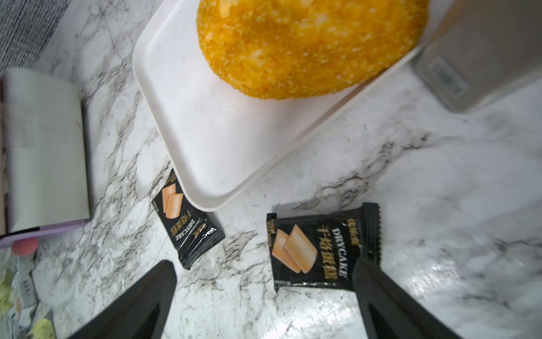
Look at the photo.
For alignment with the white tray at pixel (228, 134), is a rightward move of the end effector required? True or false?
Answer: False
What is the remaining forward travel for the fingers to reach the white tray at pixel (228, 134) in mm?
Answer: 113
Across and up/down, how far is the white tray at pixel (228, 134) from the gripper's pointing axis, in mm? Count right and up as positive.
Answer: [-35, 30]
